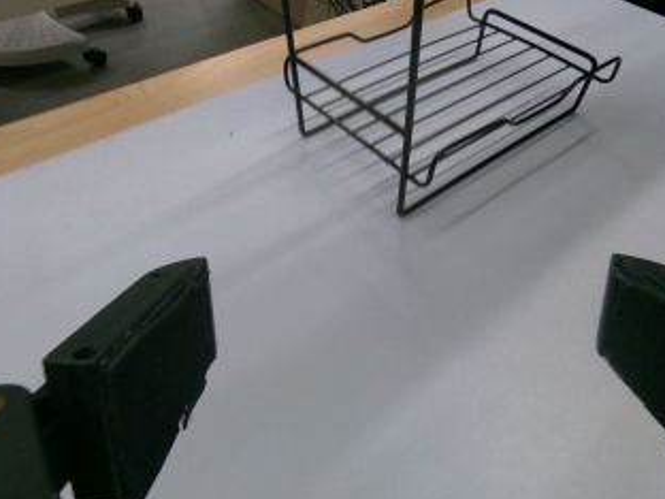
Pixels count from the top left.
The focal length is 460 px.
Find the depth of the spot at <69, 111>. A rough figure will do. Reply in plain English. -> Approximately 405 millimeters.
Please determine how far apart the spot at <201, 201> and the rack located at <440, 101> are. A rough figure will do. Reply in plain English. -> My estimate is 208 millimeters.
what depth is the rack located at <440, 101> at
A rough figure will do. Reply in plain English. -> Estimated at 376 millimeters.
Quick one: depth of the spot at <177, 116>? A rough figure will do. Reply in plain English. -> Around 368 millimeters.
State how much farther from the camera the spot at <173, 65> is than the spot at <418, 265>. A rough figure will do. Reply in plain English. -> The spot at <173, 65> sits 1333 millimeters further back.
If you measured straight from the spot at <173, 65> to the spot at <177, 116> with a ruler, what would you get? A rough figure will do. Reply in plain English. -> approx 1401 millimeters
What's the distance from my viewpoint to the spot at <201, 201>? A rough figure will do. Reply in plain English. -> Approximately 306 millimeters.
